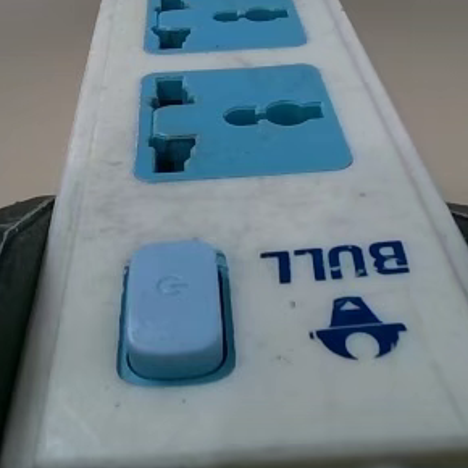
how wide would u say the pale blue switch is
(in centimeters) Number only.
1.1
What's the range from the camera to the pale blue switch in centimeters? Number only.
6.7
